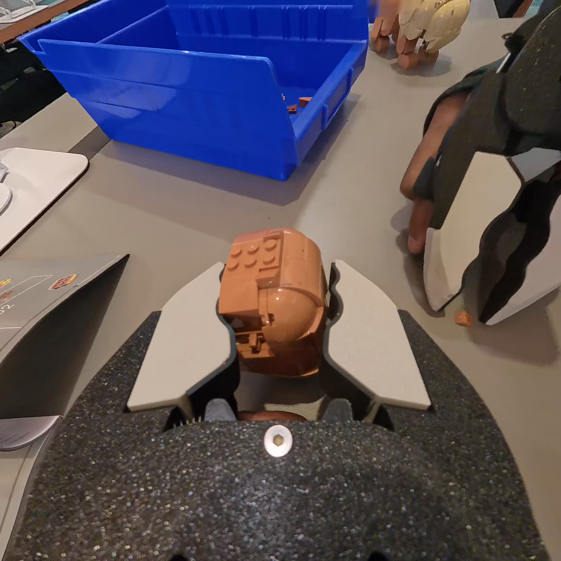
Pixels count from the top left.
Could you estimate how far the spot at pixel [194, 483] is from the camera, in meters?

About 0.044 m.

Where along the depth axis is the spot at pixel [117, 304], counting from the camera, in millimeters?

About 190 mm.

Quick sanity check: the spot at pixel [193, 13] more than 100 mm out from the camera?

Yes.

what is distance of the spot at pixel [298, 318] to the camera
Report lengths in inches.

About 3.4 in.

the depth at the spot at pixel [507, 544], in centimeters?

About 4.0 cm.

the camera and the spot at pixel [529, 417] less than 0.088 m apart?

No.

